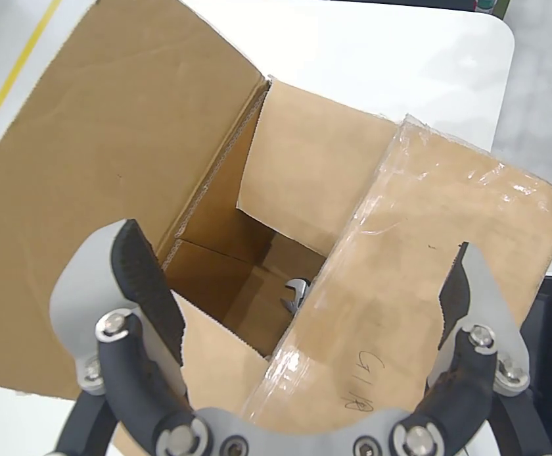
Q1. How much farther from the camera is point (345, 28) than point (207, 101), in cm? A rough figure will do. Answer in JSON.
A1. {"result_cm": 20}

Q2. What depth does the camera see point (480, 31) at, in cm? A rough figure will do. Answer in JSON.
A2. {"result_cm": 38}

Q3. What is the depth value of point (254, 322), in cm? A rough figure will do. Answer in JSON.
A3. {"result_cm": 38}

